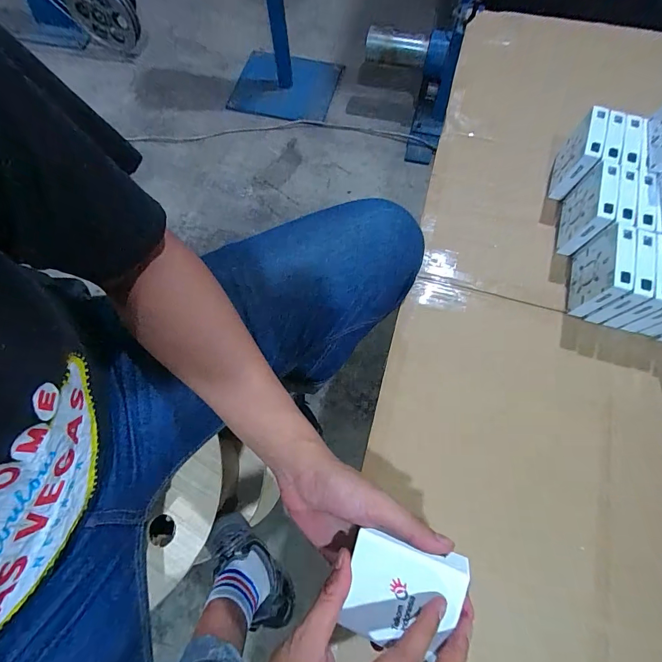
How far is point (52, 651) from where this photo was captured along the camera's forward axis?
1.052 ft

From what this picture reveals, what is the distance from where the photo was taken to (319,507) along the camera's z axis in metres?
0.310

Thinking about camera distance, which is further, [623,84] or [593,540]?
[623,84]

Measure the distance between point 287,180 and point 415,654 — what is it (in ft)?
4.946

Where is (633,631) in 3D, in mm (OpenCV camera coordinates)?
(299, 298, 374)

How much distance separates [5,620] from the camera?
0.273 meters

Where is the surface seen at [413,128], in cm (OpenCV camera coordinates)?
(34.0, -84.5, 150.3)

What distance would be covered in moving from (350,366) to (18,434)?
3.346ft

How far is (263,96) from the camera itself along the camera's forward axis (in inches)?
66.81

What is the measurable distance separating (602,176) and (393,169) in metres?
1.162

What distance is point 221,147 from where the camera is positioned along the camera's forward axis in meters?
1.509

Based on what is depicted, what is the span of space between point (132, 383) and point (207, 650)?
0.423 metres

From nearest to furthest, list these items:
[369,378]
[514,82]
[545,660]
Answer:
[545,660]
[514,82]
[369,378]

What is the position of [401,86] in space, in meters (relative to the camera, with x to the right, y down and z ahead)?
(0.301, -1.058, 1.559)

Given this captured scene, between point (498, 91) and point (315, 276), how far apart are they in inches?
25.33

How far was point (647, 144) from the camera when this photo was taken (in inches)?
18.13

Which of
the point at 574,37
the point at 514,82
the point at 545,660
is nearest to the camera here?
the point at 545,660

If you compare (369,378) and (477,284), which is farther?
(369,378)

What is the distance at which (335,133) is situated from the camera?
5.172ft

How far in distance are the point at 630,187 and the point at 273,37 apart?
159.2 centimetres

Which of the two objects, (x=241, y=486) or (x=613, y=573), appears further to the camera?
(x=241, y=486)

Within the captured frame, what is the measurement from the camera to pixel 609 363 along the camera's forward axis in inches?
18.11

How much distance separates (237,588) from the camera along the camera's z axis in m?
0.623
